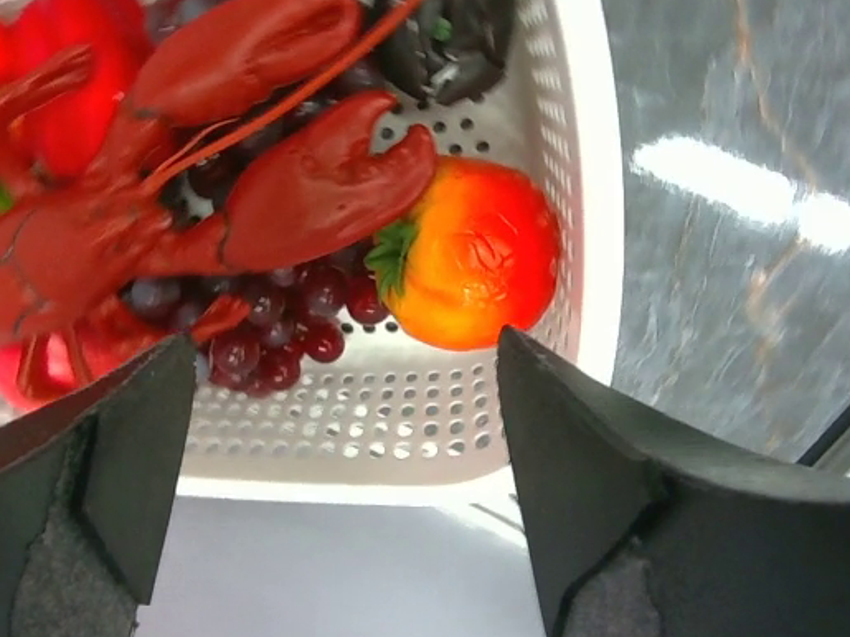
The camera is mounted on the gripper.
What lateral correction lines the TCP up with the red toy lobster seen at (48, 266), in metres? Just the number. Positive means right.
-0.109

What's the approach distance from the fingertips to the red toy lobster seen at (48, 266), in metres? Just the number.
0.069

